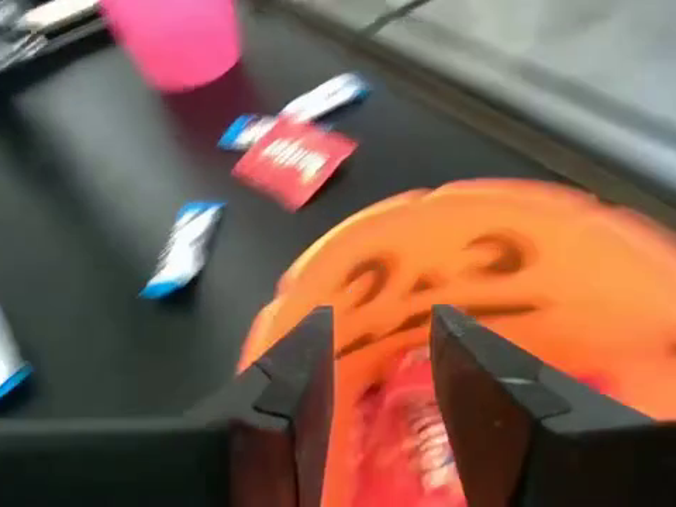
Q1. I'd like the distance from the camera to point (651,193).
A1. Approximately 35.0 centimeters.

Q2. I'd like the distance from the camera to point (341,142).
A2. Approximately 41.1 centimeters.

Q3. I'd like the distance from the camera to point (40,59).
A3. Approximately 57.4 centimeters.

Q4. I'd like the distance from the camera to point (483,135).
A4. Approximately 42.0 centimeters.

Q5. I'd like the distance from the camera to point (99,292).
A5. Approximately 35.8 centimeters.

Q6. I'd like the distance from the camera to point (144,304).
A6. Approximately 34.7 centimeters.

